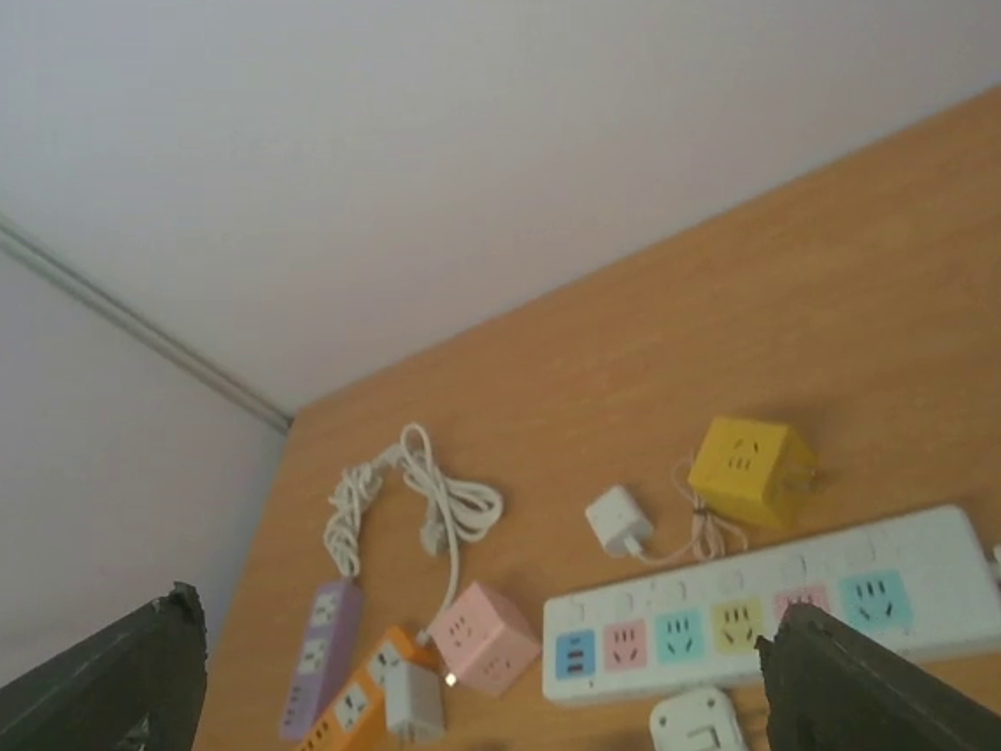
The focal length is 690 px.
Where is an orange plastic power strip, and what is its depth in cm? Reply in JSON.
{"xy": [342, 737], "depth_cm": 61.4}
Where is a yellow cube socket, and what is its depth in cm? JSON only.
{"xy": [752, 474], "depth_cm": 47.0}
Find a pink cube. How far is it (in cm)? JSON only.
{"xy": [488, 643], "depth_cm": 53.5}
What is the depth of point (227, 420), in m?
1.07
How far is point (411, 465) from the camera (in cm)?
78.0
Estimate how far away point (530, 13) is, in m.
0.60
